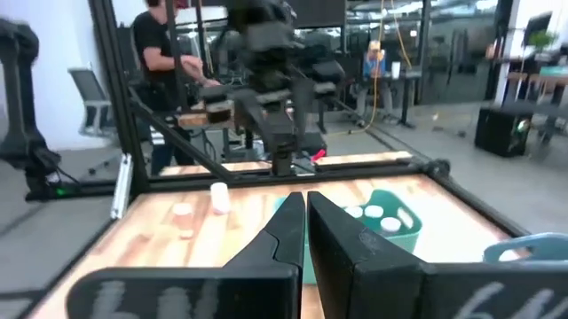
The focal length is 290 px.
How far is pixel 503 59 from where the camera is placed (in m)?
3.293

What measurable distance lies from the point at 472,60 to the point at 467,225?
4825 mm

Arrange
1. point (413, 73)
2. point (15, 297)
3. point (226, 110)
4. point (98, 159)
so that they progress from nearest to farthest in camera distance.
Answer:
point (226, 110)
point (15, 297)
point (98, 159)
point (413, 73)

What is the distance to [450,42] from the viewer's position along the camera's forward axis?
13.881 feet

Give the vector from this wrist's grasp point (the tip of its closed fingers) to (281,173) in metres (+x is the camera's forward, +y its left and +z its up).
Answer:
(0.620, 0.012, -0.022)

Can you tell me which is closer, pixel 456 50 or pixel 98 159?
pixel 98 159

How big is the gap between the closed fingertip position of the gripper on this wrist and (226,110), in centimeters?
28.6

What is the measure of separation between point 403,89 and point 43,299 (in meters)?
4.367

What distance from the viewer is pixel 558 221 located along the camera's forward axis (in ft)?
5.863

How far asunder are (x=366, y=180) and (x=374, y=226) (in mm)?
271

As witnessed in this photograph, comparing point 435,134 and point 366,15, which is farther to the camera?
point 366,15

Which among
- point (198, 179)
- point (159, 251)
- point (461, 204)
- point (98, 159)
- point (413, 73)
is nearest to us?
point (159, 251)

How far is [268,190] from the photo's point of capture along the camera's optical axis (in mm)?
699

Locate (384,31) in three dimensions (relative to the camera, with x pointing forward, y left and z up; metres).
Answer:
(4.138, -1.477, 1.817)

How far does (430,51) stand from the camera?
14.005ft

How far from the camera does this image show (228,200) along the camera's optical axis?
612 mm

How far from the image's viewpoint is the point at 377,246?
0.067 metres

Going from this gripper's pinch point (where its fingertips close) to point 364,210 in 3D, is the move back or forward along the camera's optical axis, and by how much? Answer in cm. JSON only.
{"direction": "forward", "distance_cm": 36.4}

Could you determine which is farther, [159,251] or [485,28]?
[485,28]

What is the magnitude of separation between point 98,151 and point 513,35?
5363 mm

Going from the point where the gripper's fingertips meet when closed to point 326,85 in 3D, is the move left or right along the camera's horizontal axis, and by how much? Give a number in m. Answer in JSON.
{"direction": "right", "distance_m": 0.048}

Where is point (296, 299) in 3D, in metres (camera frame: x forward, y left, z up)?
(0.038, -0.002, -0.019)

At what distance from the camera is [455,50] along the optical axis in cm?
425.8

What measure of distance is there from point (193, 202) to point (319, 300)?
39.4 centimetres

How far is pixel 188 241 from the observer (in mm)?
517

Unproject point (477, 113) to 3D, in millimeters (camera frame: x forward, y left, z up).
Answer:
(4217, -2872, 641)

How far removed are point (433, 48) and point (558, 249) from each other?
4.681m
